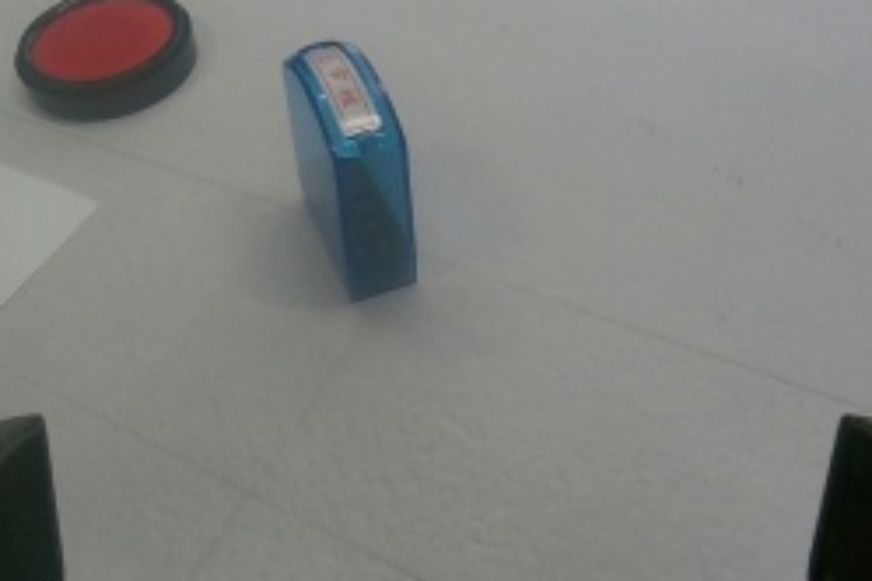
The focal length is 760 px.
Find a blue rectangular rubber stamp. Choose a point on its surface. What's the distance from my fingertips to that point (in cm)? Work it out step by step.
Where the fingertips would meet: at (422, 452), depth ≈ 11.2 cm
Blue rectangular rubber stamp: at (344, 124), depth ≈ 18.7 cm
Ahead = object depth − fingertip depth = 18.7 − 11.2 = 7.5 cm
Right of the fingertips ≈ -1.3 cm
Down from the fingertips ≈ -7.5 cm
Straight-line distance = √(ahead² + right² + down²) = √(7.5² + (-1.3)² + (-7.5)²) = 10.7 cm
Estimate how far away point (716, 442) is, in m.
0.193
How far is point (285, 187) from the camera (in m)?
0.257
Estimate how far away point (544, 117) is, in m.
0.264
